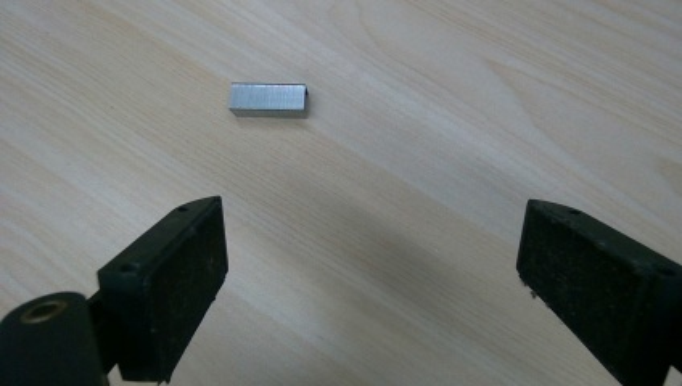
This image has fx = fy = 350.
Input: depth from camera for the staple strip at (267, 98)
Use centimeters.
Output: 15.4 cm
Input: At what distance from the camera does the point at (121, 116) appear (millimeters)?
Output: 168 mm
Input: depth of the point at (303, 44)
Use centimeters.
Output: 16.9 cm
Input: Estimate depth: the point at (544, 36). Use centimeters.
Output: 16.3 cm
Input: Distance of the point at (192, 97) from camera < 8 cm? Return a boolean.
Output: false
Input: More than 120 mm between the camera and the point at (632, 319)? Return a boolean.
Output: false
